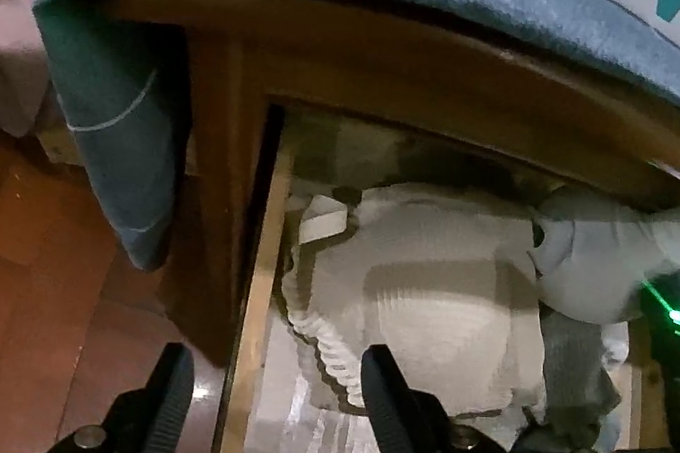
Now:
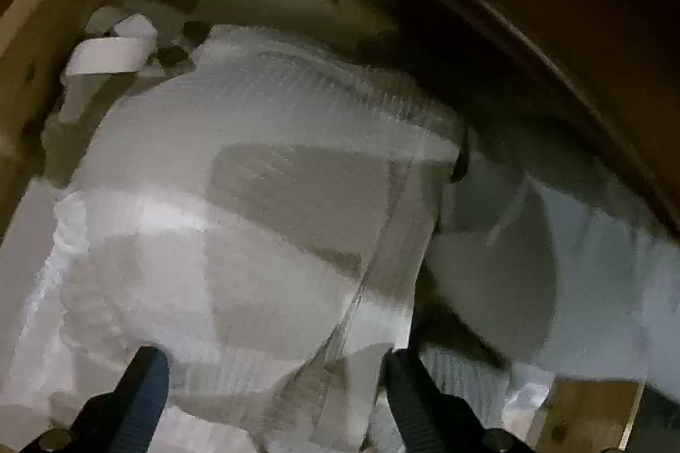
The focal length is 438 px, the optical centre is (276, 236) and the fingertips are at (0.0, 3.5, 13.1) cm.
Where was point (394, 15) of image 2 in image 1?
[456, 160]
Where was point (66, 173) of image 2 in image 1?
[304, 306]
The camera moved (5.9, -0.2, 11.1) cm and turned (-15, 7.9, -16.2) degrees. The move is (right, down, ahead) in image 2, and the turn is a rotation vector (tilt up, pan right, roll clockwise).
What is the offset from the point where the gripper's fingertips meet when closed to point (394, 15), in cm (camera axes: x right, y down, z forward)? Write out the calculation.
In image 1: (456, 160)
Lens distortion: too large to triangulate
Depth ~ 20.8 cm
Right of the camera ~ 6.4 cm
Down from the camera ~ -11.8 cm
From the fingertips = (right, down, depth) - fingertips = (6.4, -11.8, 20.8) - (0.0, 3.5, 13.1) = (6.4, -15.3, 7.7) cm
Between the fingers? no
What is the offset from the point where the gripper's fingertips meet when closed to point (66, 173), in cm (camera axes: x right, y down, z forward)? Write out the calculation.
In image 1: (304, 306)
Lens distortion: too large to triangulate
Depth ~ 16.4 cm
Right of the camera ~ -8.6 cm
Down from the camera ~ -2.6 cm
From the fingertips = (right, down, depth) - fingertips = (-8.6, -2.6, 16.4) - (0.0, 3.5, 13.1) = (-8.6, -6.1, 3.3) cm
Between the fingers? no
